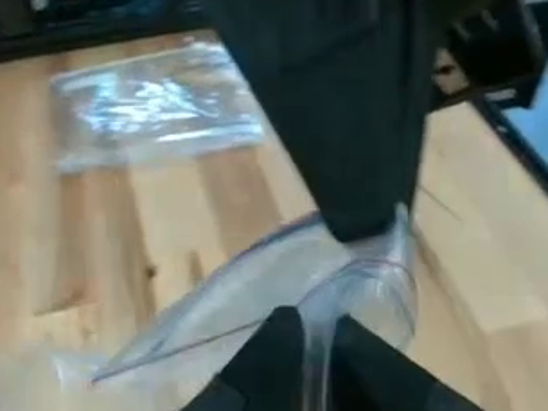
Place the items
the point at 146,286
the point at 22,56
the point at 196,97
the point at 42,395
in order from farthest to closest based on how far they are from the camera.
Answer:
the point at 22,56, the point at 196,97, the point at 146,286, the point at 42,395

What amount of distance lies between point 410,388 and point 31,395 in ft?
0.981

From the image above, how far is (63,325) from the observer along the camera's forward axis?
34.5 centimetres

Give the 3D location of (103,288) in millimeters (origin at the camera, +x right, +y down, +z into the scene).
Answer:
(-109, 53, 364)

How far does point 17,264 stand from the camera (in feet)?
1.240

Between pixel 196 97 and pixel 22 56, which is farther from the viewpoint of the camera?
pixel 22 56

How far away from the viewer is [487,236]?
389 millimetres

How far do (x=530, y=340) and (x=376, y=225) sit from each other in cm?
27.0

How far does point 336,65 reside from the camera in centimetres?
11.0

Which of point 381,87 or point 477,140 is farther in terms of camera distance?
point 477,140

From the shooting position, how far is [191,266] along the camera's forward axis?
0.376 meters

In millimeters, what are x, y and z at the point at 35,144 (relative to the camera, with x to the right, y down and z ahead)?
(-192, -49, 463)

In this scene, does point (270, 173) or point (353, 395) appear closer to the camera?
point (353, 395)

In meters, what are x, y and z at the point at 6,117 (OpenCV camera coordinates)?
(-0.227, -0.074, 0.488)

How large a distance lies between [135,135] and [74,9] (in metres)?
0.195

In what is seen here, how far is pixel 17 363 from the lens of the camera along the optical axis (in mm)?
328

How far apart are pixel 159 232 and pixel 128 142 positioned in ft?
0.333

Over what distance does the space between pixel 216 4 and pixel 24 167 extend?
0.369 m

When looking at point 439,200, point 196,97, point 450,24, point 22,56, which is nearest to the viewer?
point 450,24

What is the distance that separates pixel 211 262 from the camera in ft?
1.235

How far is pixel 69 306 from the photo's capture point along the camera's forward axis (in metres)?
0.356

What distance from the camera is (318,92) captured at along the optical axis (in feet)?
0.368

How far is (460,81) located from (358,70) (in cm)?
10.4
